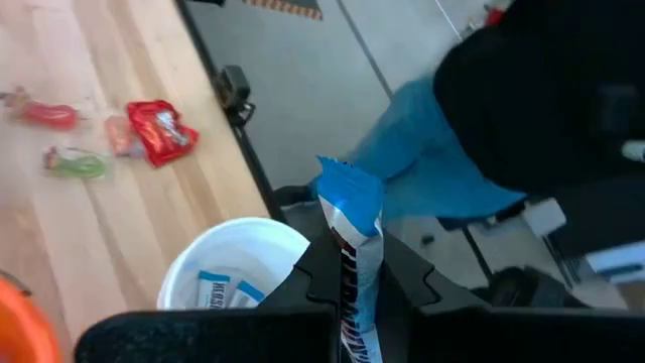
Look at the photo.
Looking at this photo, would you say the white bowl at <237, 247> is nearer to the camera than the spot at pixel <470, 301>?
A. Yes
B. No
B.
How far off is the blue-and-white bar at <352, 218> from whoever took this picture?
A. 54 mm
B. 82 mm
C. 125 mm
B.
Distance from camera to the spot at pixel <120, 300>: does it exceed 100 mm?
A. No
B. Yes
B.
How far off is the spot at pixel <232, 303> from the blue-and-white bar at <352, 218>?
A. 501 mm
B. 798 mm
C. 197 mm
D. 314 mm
D.
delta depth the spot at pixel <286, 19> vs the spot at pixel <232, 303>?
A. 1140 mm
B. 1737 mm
B.
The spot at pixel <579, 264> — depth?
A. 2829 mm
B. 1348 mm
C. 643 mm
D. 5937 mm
A.
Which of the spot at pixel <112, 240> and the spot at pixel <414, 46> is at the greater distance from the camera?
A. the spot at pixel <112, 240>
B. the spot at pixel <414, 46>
B.
